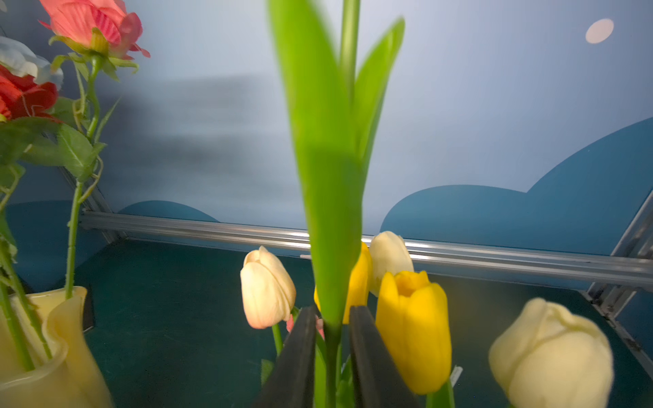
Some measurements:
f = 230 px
Would pushing the white tulip seen at x=552, y=353 toward the short yellow tulip seen at x=411, y=309 send it rightward in this image? No.
If an outpainting tool extended the scene outward past the cream tulip seen at x=266, y=282, away from the short yellow tulip seen at x=411, y=309, which border would grow, left or right? Left.
If the picture were mirrored vertically, on which side of the cream tulip seen at x=266, y=282 would the white tulip seen at x=552, y=353 show up, right or left? Right.
If a depth map placed the cream tulip seen at x=266, y=282 at the distance where the short yellow tulip seen at x=411, y=309 really is, would the mapped distance for the cream tulip seen at x=266, y=282 be too low or too high? Too low.
To touch the white tulip seen at x=552, y=353, would the camera have to travel farther than the cream tulip seen at x=266, y=282 is from it? No.
